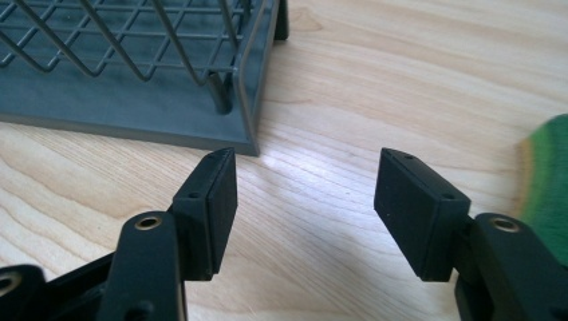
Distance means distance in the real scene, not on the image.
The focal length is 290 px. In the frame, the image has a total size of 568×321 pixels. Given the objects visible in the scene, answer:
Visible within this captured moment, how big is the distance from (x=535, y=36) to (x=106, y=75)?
267 millimetres

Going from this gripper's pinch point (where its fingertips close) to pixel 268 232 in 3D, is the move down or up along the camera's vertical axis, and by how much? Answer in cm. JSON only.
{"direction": "down", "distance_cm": 2.8}

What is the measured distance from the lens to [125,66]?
0.174 m

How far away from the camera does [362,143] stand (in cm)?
15.8

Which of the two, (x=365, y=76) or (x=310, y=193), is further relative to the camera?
(x=365, y=76)

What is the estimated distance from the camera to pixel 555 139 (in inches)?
4.88

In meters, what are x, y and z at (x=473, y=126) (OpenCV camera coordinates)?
(0.103, -0.018, 0.158)

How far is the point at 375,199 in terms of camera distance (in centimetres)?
11.0

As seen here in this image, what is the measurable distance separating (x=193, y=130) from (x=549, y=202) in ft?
0.525

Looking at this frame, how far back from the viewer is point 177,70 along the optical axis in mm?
167

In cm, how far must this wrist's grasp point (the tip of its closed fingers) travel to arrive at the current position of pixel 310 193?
3.7

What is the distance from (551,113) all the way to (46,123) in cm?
29.0

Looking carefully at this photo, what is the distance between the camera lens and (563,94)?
16.3cm

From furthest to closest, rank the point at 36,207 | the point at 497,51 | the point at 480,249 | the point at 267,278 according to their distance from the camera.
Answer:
the point at 497,51
the point at 36,207
the point at 267,278
the point at 480,249

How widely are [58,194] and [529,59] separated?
0.935 feet

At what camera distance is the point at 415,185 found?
80mm

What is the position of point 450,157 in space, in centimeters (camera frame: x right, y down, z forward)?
(8.7, -0.2, 15.1)

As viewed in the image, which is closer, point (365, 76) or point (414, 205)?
point (414, 205)

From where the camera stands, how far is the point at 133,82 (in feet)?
0.556

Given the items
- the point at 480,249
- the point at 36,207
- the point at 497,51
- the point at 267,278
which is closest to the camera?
the point at 480,249

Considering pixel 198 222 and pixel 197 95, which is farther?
pixel 197 95

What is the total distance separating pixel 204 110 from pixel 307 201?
7.3 centimetres

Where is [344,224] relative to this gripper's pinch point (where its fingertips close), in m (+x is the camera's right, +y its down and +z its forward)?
(0.021, 0.024, 0.027)

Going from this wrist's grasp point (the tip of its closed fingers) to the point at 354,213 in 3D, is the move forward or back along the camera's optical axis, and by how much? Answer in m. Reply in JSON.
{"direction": "forward", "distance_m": 0.029}

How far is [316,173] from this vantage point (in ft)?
0.499

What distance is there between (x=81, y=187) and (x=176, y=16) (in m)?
0.111

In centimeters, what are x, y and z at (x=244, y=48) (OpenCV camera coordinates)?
(-1.6, -4.5, 11.6)
